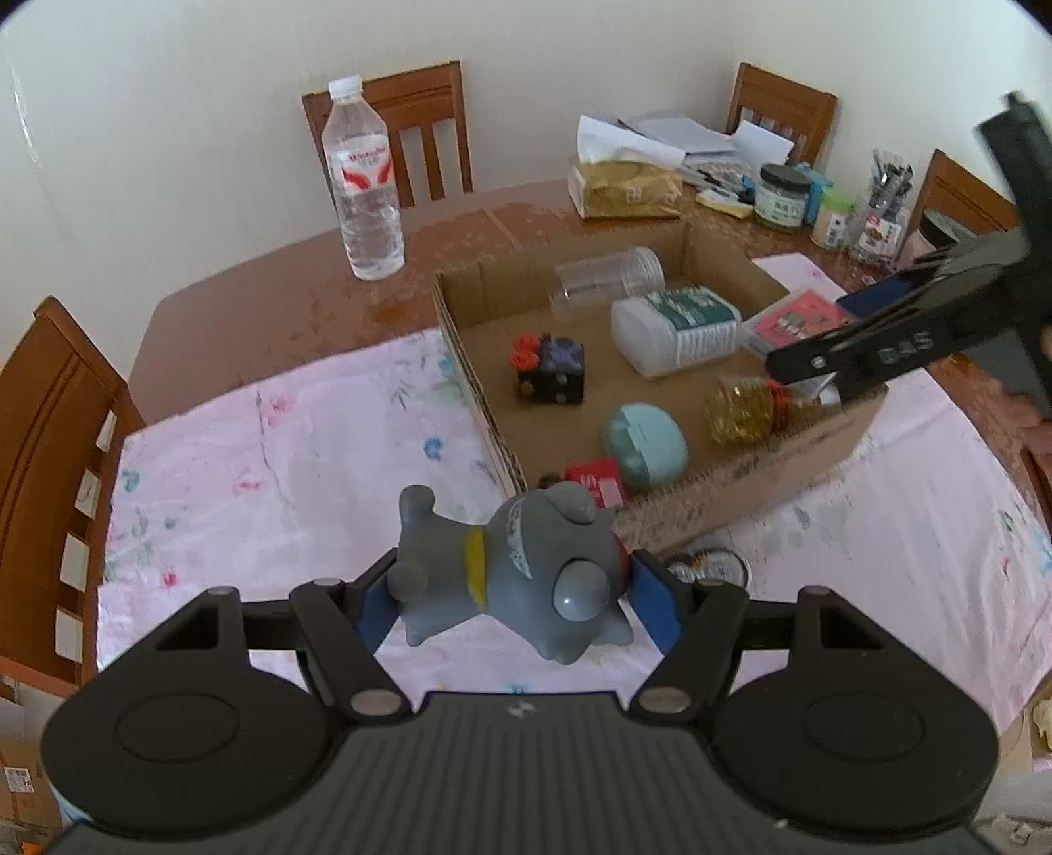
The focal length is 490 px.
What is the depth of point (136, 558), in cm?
27.9
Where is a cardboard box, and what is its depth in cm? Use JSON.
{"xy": [491, 301], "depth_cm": 39.3}
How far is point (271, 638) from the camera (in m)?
0.082
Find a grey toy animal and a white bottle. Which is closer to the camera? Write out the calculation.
Grey toy animal: at (546, 565), depth: about 12.7 cm
White bottle: at (356, 143), depth: about 37.5 cm
Depths: 12.7 < 37.5
Answer: grey toy animal
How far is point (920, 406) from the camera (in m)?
0.338
